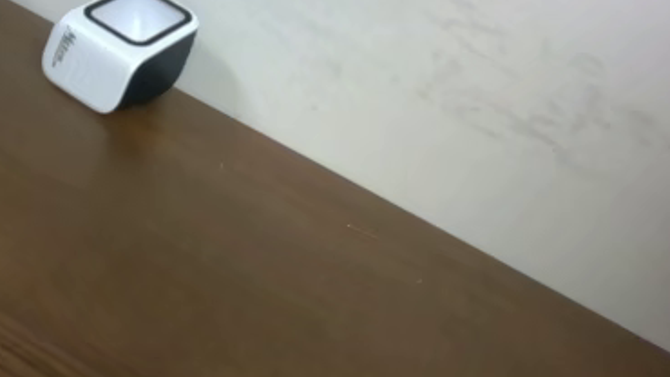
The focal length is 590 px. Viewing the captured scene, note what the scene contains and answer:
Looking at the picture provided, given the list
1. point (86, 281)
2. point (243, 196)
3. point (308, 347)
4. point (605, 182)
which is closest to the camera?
point (86, 281)

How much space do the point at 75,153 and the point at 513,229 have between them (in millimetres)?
447

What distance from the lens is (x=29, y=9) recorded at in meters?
0.622

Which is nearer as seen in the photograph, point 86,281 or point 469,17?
point 86,281

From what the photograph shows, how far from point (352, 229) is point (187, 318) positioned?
9.07 inches

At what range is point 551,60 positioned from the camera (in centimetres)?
58.8

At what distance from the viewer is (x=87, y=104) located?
19.69 inches

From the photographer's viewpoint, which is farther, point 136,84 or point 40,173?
point 136,84

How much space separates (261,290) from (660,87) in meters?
0.427

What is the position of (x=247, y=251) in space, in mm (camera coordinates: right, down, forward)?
(-67, 47, 440)

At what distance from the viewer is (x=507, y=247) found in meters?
0.655

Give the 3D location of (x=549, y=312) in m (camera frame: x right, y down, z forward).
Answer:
(0.207, 0.122, 0.603)

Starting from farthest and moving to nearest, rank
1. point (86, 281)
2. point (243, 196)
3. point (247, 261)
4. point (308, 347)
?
1. point (243, 196)
2. point (247, 261)
3. point (308, 347)
4. point (86, 281)

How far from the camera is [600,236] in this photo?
2.106 ft

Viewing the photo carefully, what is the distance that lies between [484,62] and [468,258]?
0.194 meters

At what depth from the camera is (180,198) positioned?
17.92 inches

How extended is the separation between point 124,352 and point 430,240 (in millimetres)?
376

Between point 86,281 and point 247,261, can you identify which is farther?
point 247,261

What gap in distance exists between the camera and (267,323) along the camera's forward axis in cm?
38.0

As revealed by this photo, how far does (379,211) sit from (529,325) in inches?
6.89

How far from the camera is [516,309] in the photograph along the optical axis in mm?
575

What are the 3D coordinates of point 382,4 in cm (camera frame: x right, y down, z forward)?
(4.4, -17.8, 58.4)

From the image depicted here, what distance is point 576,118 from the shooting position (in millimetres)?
604
